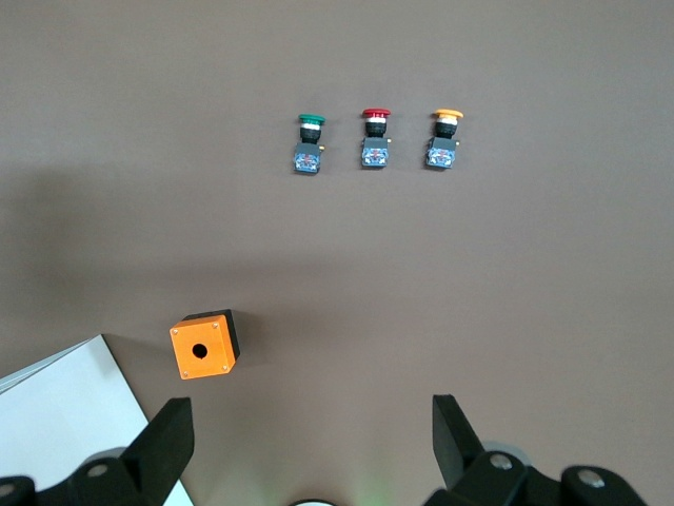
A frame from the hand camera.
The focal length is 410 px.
**Along the viewing direction, how far away is the point at [112, 189]?**
23.7 inches

**How far away does the point at [78, 162] sit from the point where this was shot?**
23.5 inches

**Is the point at [96, 289] less than 50 inches away from where the picture was taken?**
yes

**Measure how far the point at [96, 289] and the point at [251, 55] are from each other.**
16.6 inches

**I need to know if the point at [251, 55] is closer than 10 inches to the camera.**
no

